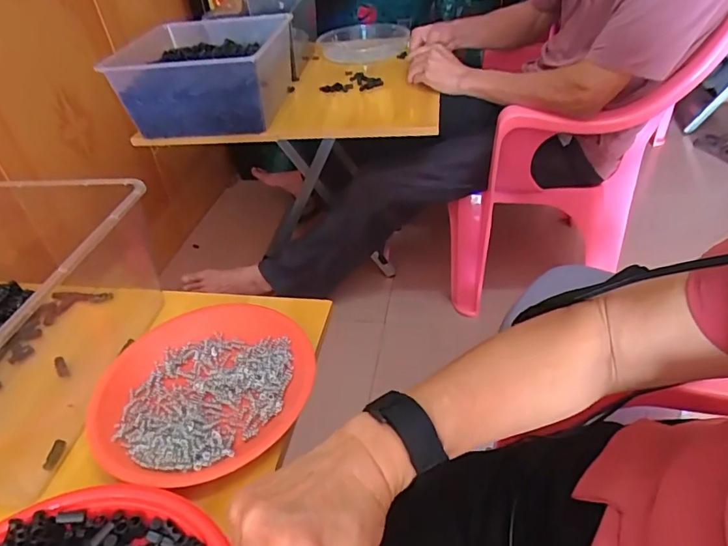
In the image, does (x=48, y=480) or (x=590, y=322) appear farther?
(x=48, y=480)

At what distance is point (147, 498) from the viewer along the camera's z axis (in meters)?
0.360

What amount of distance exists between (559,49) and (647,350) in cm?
91.2

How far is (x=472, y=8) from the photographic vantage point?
149.3cm

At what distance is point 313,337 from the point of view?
1.833ft

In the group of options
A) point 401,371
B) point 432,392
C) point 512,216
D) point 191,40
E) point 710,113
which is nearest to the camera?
point 432,392

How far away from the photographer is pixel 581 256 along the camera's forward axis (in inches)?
61.32

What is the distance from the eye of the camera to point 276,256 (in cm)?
118.2

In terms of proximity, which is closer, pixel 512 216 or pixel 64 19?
pixel 64 19

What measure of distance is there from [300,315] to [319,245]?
0.645 m

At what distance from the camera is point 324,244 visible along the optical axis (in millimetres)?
1194

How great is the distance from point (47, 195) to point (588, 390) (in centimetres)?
55.4

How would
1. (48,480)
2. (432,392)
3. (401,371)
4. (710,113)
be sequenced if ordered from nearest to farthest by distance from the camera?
(432,392)
(48,480)
(401,371)
(710,113)

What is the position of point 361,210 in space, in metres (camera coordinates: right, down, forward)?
(-0.006, -0.142, 1.118)

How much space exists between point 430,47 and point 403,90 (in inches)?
3.95

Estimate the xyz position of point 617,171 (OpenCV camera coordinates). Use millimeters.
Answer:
(545, -218, 1067)

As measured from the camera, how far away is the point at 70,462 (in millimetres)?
423

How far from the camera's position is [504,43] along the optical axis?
122.2 centimetres

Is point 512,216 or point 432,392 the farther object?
point 512,216

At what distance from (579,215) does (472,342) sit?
386 mm

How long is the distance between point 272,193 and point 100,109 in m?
0.591

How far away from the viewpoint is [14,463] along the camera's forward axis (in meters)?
0.424

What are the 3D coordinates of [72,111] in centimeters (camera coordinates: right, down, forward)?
(-65.6, -36.4, 111.5)
